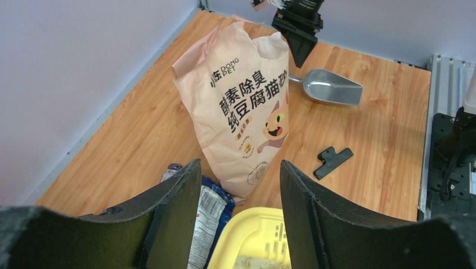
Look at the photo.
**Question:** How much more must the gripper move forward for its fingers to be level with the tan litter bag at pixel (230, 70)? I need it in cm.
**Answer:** 20 centimeters

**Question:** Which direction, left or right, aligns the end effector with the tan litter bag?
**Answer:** left

